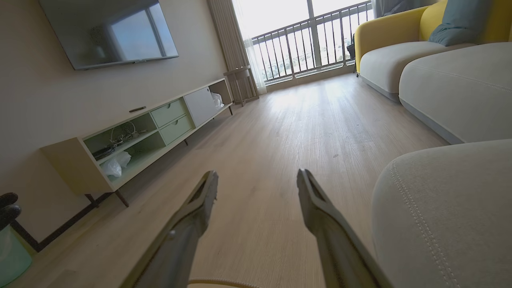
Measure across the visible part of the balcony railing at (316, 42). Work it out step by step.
True span ≈ 75.2 cm
Endpoints: (309, 18), (324, 67)
Apparent span = √((324 − 309)² + (67 − 18)²) = 51 px
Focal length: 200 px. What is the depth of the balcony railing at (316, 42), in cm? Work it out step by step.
Distance from the camera = focal length × true span / apparent span = 200 × 75.2 / 51 = 294.9 cm
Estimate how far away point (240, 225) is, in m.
0.816
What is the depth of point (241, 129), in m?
1.952
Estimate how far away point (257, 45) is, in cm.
322.9
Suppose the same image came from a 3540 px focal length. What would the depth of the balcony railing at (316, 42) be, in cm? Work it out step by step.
Distance from the camera = focal length × true span / apparent span = 3540 × 75.2 / 51 = 5219.8 cm
